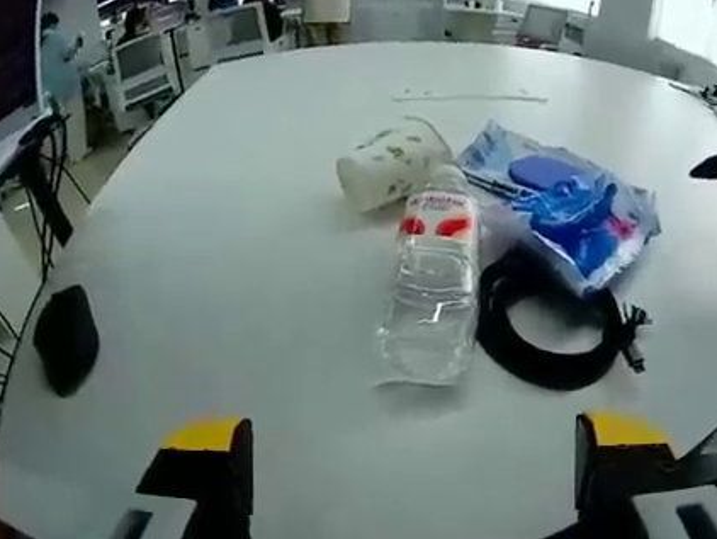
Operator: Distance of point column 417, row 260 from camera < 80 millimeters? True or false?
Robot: False.
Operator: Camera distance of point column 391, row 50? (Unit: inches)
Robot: 33.2
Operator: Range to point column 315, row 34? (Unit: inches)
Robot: 92.7
